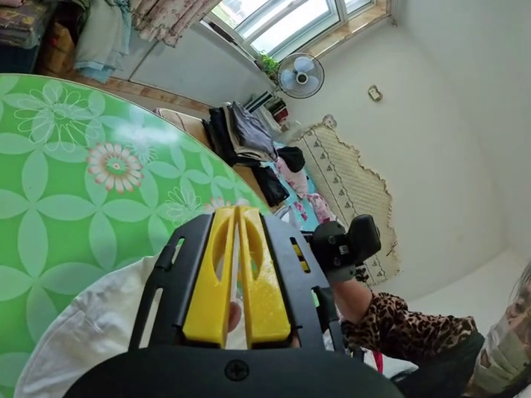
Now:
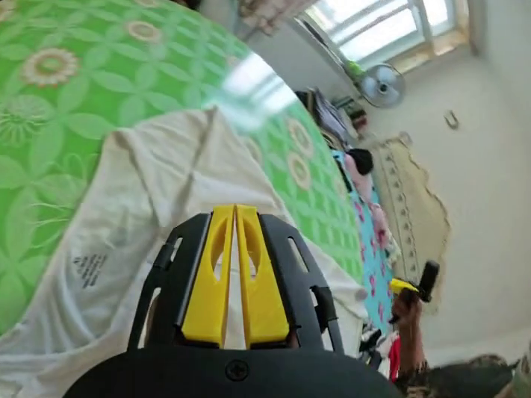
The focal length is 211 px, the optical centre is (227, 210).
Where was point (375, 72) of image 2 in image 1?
[291, 63]
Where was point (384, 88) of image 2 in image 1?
[303, 78]
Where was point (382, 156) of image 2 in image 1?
[310, 143]
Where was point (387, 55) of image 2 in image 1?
[301, 41]
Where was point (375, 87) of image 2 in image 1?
[293, 79]
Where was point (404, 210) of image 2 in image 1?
[342, 191]
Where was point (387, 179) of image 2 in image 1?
[319, 165]
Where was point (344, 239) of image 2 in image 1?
hidden
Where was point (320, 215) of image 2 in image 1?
hidden
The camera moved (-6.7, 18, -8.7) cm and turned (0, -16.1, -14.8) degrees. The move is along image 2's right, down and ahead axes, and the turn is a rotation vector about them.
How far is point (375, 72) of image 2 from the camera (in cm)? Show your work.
Match in image 1: (291, 63)
Lens distortion: too large to triangulate
Depth ~ 132.1 cm
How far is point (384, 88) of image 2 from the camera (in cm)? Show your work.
Match in image 1: (303, 78)
Lens distortion: too large to triangulate
Depth ~ 131.0 cm
